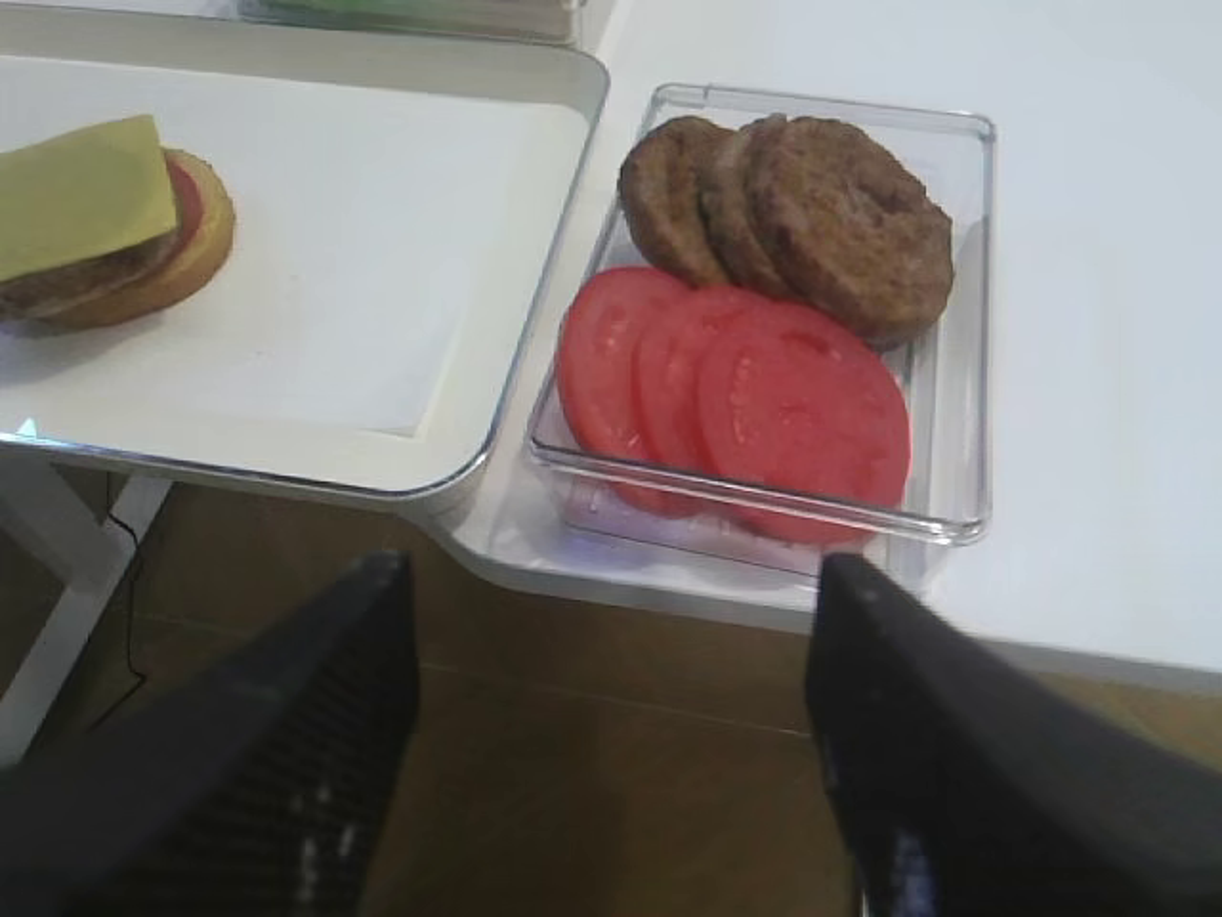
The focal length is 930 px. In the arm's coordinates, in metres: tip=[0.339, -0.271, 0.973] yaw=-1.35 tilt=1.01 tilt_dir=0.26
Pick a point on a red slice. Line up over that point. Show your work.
Red slice: at (799, 409)
Where the gripper would land: (645, 875)
Gap right in the picture: about 0.054 m
Gap up in the picture: about 0.134 m
Picture right, in the arm's axes = (cos(yaw), sin(yaw)) = (cos(-1.35), sin(-1.35)) = (0.219, -0.976)
Picture up, in the arm's axes = (-sin(yaw), cos(yaw)) = (0.976, 0.219)
Move = gap right * picture right + gap up * picture up = 0.054 * (0.219, -0.976) + 0.134 * (0.976, 0.219) = (0.143, -0.023) m
Goal = tip + move = (0.339, -0.271) + (0.143, -0.023) = (0.482, -0.294) m
Distance to move = sqrt(0.143^2 + (-0.023)^2) = 0.145 m
Lined up before moving (within 0.02 m)? 0.145 >= 0.02, so no
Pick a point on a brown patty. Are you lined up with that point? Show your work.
Brown patty: at (659, 172)
Where the gripper would land: (645, 875)
Gap right in the picture: about 0.011 m
Gap up in the picture: about 0.219 m
Picture right, in the arm's axes = (cos(yaw), sin(yaw)) = (cos(-1.35), sin(-1.35)) = (0.219, -0.976)
Picture up, in the arm's axes = (-sin(yaw), cos(yaw)) = (0.976, 0.219)
Move = gap right * picture right + gap up * picture up = 0.011 * (0.219, -0.976) + 0.219 * (0.976, 0.219) = (0.216, 0.037) m
Goal = tip + move = (0.339, -0.271) + (0.216, 0.037) = (0.555, -0.234) m
Distance to move = sqrt(0.216^2 + 0.037^2) = 0.219 m
Lined up (within 0.02 m)? 0.219 >= 0.02, so no
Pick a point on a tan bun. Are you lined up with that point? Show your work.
Tan bun: at (205, 253)
Where the gripper would land: (645, 875)
Gap right in the picture: about -0.171 m
Gap up in the picture: about 0.228 m
Picture right, in the arm's axes = (cos(yaw), sin(yaw)) = (cos(-1.35), sin(-1.35)) = (0.219, -0.976)
Picture up, in the arm's axes = (-sin(yaw), cos(yaw)) = (0.976, 0.219)
Move = gap right * picture right + gap up * picture up = -0.171 * (0.219, -0.976) + 0.228 * (0.976, 0.219) = (0.185, 0.217) m
Goal = tip + move = (0.339, -0.271) + (0.185, 0.217) = (0.524, -0.054) m
Distance to move = sqrt(0.185^2 + 0.217^2) = 0.285 m
Lined up (within 0.02 m)? 0.285 >= 0.02, so no
